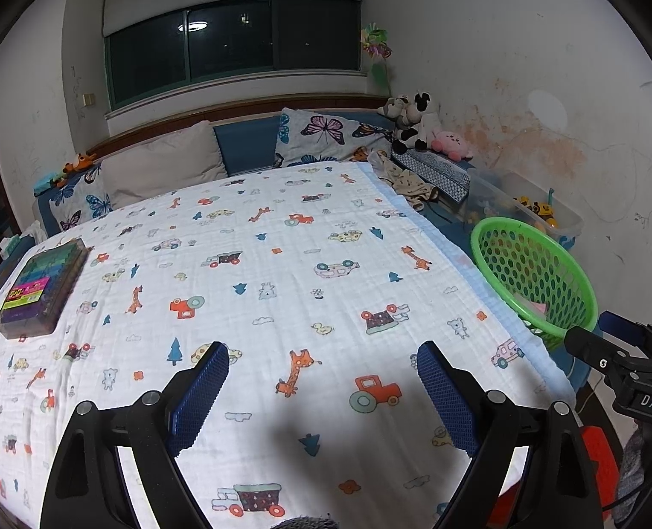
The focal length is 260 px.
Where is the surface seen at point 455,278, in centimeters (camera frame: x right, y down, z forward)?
(16.3, 1.7, 30.4)

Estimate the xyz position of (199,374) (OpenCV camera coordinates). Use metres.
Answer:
(-0.045, 0.039, 0.080)

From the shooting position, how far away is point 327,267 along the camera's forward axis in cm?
32.2

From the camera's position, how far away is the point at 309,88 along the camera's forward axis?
167.8 centimetres

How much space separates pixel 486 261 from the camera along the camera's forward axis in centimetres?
45.3

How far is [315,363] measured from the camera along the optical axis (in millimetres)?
220

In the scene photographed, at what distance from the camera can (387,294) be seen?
286 mm

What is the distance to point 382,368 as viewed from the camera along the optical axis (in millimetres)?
215

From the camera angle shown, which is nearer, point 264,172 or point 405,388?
point 405,388

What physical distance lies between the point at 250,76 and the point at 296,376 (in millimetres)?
2026

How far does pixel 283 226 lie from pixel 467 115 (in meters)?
1.209

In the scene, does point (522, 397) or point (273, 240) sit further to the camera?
point (273, 240)

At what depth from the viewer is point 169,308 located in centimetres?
26.6

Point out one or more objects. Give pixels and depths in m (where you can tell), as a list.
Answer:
- colourful flat box (40, 286)
- patterned blanket (257, 282): 0.300 m
- green basket (531, 273): 0.422 m

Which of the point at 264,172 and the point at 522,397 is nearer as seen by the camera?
the point at 522,397

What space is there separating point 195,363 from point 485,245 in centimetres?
48.7

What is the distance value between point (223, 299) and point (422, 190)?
106.4 cm

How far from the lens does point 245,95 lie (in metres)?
1.560
